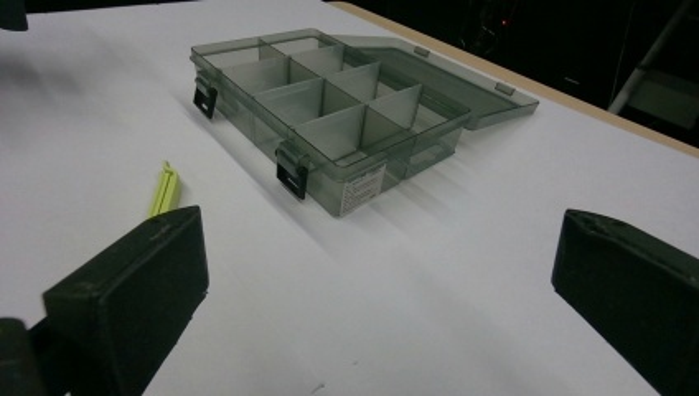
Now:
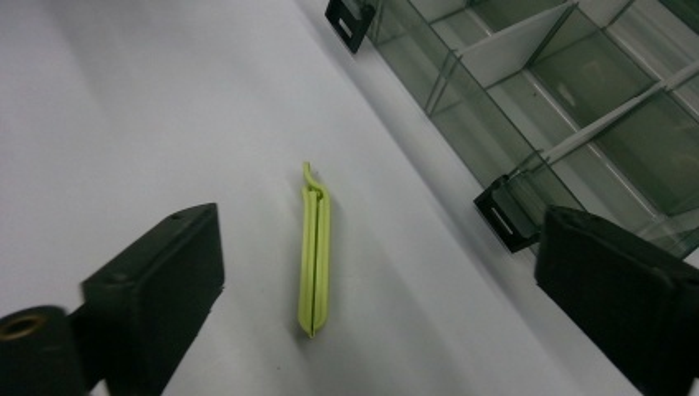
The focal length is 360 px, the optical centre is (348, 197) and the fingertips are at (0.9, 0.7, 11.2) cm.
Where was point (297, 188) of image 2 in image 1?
[159, 180]
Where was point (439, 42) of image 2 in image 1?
[242, 92]
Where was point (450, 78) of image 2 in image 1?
[254, 111]
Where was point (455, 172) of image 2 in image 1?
[268, 167]
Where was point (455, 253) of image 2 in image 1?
[264, 205]
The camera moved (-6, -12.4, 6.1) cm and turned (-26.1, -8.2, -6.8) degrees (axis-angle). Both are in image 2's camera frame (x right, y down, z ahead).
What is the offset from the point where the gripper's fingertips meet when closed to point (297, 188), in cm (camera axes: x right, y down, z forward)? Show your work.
In image 1: (159, 180)
Lens distortion: small
Without the rotation = (159, 180) rotated by (26.1, 8.2, 6.8) degrees = (213, -16)
Parallax in y = -16 - 188 = -204 px
Pixels from centre = -16 - 197 = -213 px
Depth = (focal length · move down - pixels from centre · move ahead) / parallax = (360 · (-12.4) - (-213) · 6.1) / (-204) = (-4464 - (-1299.3)) / (-204) = -3164.7 / (-204) = 15.5 cm
Right of the camera = (x - centre x) · depth / focal length = (297 - 348) · 15.5 / 360 = -2.2 cm
Down from the camera = (y - centre y) · depth / focal length = (188 - 197) · 15.5 / 360 = -0.4 cm
Offset = (right, down, depth) - fingertips = (-2.2, -0.4, 15.5) - (0.9, 0.7, 11.2) = (-3.1, -1.1, 4.3) cm
Between the fingers? no
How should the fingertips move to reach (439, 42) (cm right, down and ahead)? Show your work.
In image 1: (242, 92)
Lens distortion: small
Without the rotation = (242, 92) rotated by (26.1, 8.2, 6.8) degrees = (302, -136)
Parallax in y = -136 - 42 = -178 px
Pixels from centre = -136 - 197 = -333 px
Depth = (focal length · move down - pixels from centre · move ahead) / parallax = (360 · (-12.4) - (-333) · 6.1) / (-178) = (-4464 - (-2031.3)) / (-178) = -2432.7 / (-178) = 13.7 cm
Right of the camera = (x - centre x) · depth / focal length = (439 - 348) · 13.7 / 360 = 3.5 cm
Down from the camera = (y - centre y) · depth / focal length = (42 - 197) · 13.7 / 360 = -5.9 cm
Offset = (right, down, depth) - fingertips = (3.5, -5.9, 13.7) - (0.9, 0.7, 11.2) = (2.6, -6.6, 2.5) cm
Between the fingers? no
